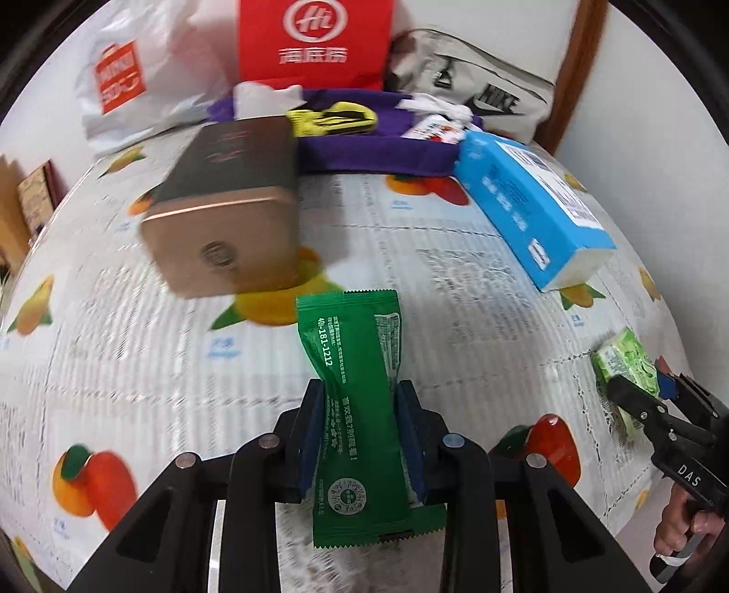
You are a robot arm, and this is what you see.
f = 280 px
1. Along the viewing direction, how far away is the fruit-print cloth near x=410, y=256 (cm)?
18.4
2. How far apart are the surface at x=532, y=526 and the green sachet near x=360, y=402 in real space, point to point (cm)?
8.6
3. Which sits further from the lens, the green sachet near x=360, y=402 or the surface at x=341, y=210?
surface at x=341, y=210
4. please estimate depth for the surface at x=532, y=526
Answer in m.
0.043
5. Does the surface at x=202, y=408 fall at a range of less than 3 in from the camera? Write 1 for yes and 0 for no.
0
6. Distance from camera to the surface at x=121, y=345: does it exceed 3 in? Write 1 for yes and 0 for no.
1
